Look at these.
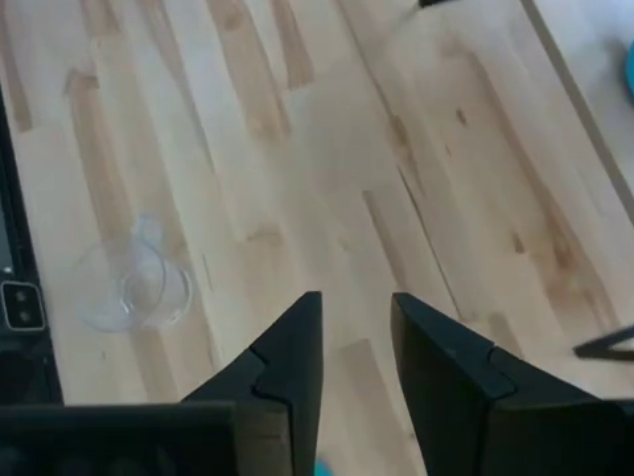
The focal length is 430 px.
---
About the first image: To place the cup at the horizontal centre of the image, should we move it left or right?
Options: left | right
right
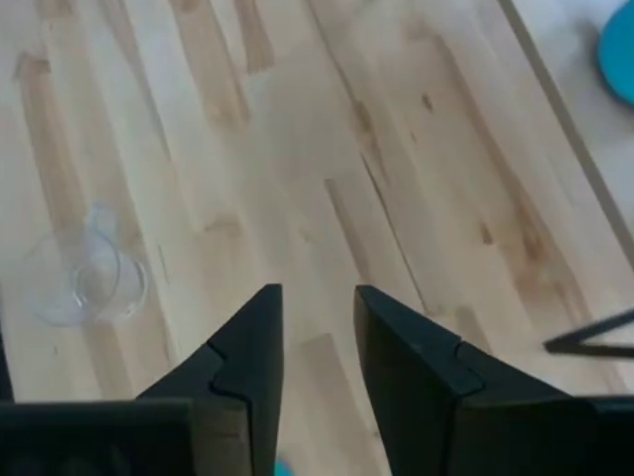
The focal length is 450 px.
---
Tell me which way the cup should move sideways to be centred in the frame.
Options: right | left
right
